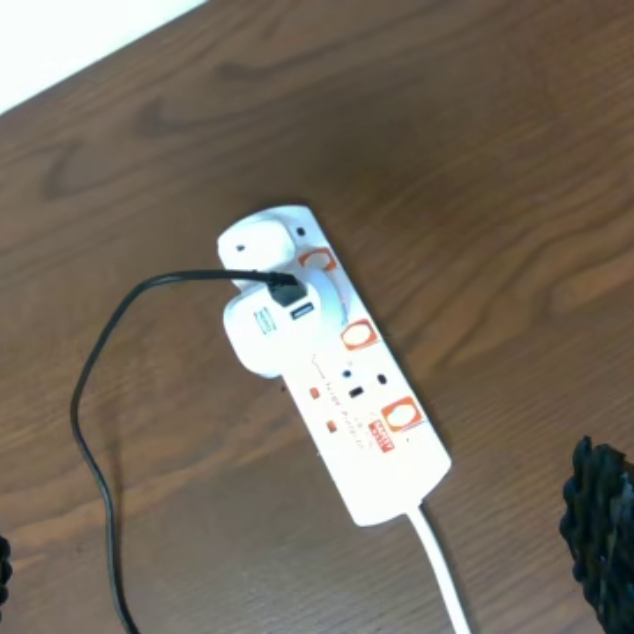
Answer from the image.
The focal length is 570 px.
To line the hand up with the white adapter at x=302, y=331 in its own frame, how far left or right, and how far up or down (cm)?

right by 2.0 cm and down by 7.1 cm

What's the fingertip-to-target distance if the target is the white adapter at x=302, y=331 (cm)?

22.8 cm

